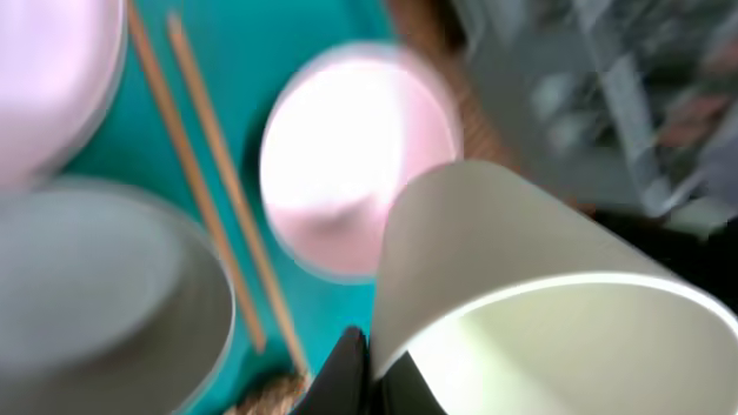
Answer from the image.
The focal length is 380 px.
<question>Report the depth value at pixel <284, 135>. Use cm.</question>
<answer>Estimated at 18.3 cm.</answer>
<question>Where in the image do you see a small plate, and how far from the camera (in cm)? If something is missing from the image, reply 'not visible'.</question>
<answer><345, 161>, 24.1 cm</answer>
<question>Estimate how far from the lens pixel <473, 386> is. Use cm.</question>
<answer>About 12.7 cm.</answer>
